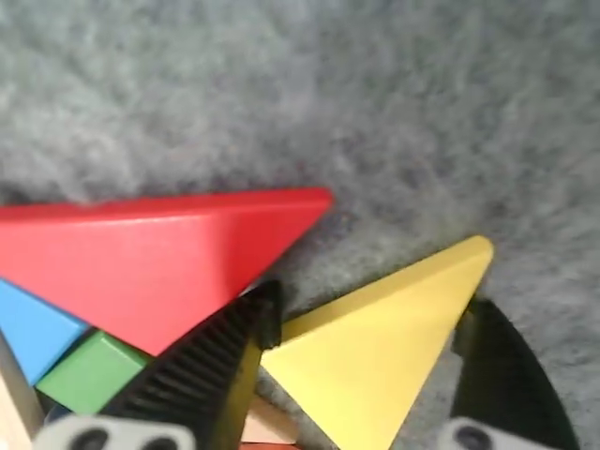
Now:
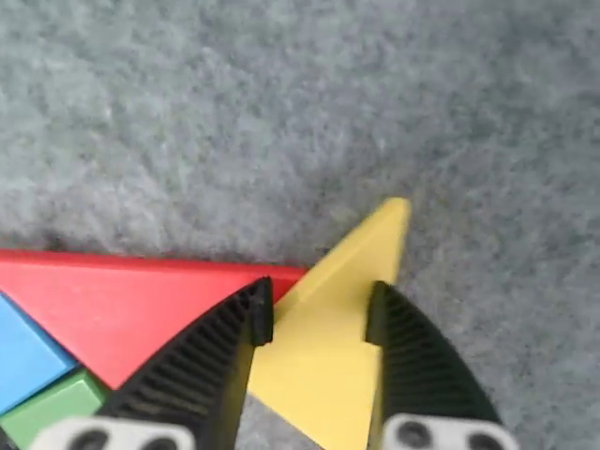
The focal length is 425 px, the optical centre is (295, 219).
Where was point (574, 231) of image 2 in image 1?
out of view
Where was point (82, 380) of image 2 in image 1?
[103, 340]
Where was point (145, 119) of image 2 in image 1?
[53, 6]
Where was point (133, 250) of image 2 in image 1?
[102, 190]
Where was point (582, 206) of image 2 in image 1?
out of view
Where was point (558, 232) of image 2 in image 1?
out of view
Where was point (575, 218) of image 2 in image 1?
out of view
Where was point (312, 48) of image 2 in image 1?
out of view
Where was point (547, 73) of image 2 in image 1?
out of view
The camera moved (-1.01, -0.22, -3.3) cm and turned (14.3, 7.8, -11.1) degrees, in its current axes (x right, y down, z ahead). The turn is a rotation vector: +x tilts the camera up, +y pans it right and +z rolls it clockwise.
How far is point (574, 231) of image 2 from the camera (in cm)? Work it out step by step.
Match in image 1: out of view, so can't triangulate
Depth ≈ 12.5 cm
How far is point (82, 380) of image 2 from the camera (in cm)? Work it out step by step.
Match in image 1: (103, 340)
Lens distortion: small
Corrected for the turn = (103, 340) rotated by (-14.3, -7.8, 11.1) degrees = (-33, 427)
Disparity in x = -33 − 82 = -115 px
Pixels from centre = -33 − 295 = -328 px
Depth = (focal length × move right − pixels from centre × move ahead) ÷ disparity = (425 × (-1.01) − (-328) × (-3.3)) ÷ (-115) = (-429.25 − 1082.4) ÷ (-115) = -1511.65 ÷ (-115) = 13.1 cm
